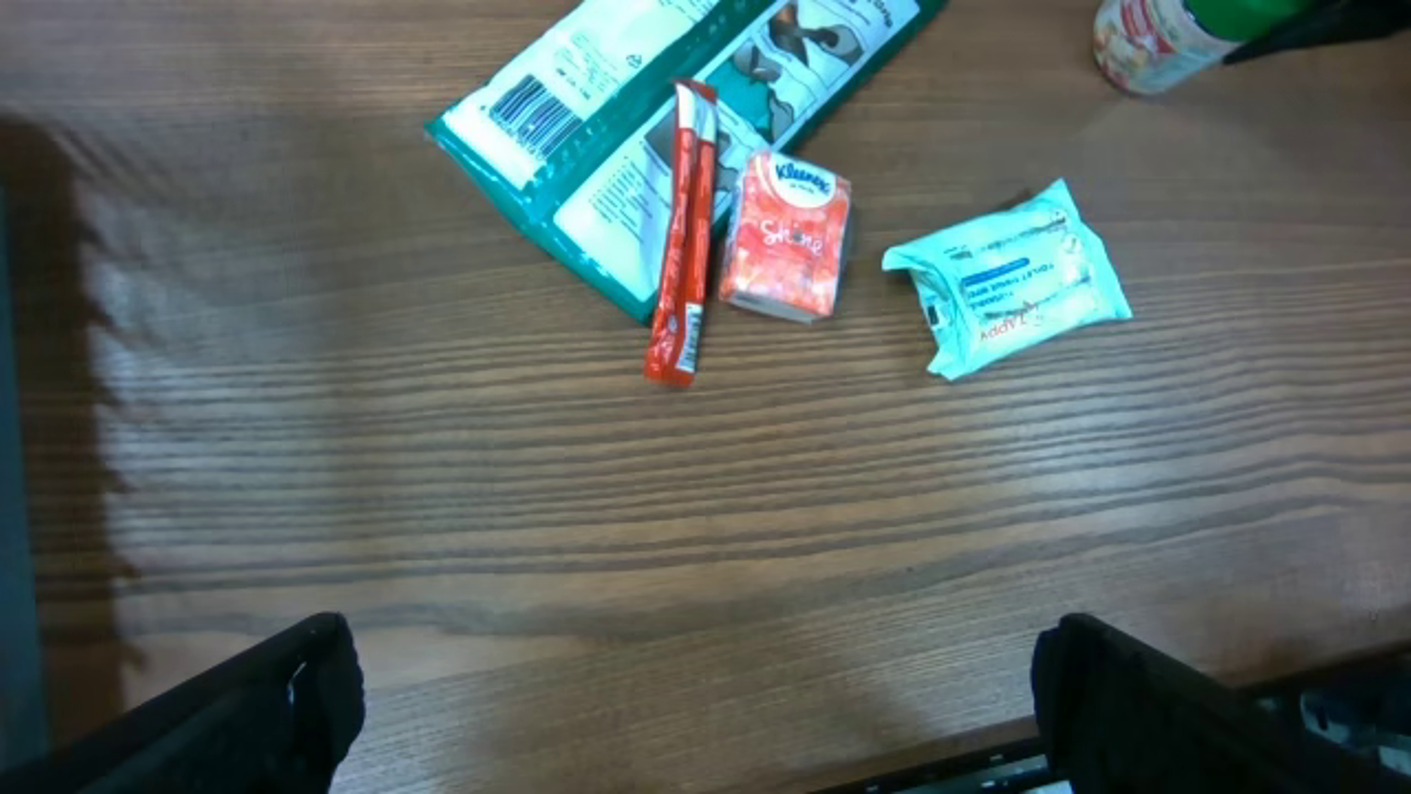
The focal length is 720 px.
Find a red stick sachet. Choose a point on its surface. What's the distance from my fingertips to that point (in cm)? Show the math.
Where the fingertips would meet: at (700, 651), depth ≈ 9.5 cm
Red stick sachet: at (677, 316), depth ≈ 34.0 cm
Forward = object depth - fingertip depth = 34.0 - 9.5 = 24.5 cm
Right of the fingertips ≈ -1.3 cm
Down from the fingertips ≈ -7.3 cm
Total distance = √(forward² + right² + down²) = √(24.5² + (-1.3)² + (-7.3)²) = 25.6 cm
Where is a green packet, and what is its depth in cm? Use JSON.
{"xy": [561, 133], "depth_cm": 34.6}
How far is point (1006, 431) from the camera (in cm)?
38.4
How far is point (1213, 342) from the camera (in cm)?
41.6
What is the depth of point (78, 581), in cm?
29.8
